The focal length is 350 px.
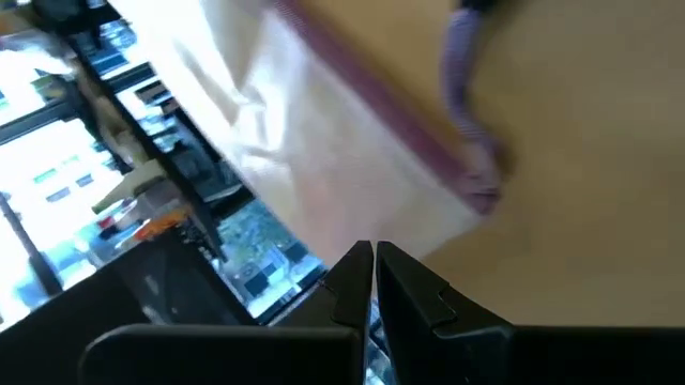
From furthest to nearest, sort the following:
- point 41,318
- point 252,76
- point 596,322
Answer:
point 41,318, point 252,76, point 596,322

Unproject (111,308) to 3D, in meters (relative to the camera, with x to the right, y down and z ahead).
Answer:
(-1.440, 0.698, 2.121)

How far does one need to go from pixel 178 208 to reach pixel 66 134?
2608mm

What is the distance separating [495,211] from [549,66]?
0.063 m

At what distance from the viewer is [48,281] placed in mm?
2373

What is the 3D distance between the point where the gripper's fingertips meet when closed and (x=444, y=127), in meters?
0.057

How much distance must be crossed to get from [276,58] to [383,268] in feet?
0.418

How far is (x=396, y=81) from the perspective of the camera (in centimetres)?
13.6

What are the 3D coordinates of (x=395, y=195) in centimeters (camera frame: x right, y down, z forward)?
(2.4, 0.0, 16.3)

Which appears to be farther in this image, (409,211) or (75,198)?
(75,198)

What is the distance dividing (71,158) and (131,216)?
7.867ft

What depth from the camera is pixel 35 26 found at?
1.452m

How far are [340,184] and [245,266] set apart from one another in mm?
2378

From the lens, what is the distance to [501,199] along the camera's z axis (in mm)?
133

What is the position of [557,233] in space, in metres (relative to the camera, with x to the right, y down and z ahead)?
(0.076, 0.014, 0.123)

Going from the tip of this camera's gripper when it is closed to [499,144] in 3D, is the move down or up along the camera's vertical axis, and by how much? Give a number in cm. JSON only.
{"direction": "up", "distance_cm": 3.7}

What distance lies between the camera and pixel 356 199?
0.190 m

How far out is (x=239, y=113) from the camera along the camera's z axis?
0.806 ft

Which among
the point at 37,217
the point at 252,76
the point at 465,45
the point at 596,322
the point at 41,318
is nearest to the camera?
the point at 465,45

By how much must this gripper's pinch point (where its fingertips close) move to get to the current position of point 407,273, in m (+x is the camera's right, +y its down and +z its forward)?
(0.004, -0.001, -0.030)

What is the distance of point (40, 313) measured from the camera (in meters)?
2.027

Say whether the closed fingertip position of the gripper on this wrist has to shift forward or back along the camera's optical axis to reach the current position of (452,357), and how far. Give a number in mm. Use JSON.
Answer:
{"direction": "back", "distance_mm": 57}

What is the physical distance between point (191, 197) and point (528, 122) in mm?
1238

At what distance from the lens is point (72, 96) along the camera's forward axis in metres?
1.374

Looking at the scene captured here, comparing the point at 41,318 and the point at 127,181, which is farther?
the point at 41,318

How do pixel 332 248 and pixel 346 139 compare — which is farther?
pixel 332 248

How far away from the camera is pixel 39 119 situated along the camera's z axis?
9.758 ft
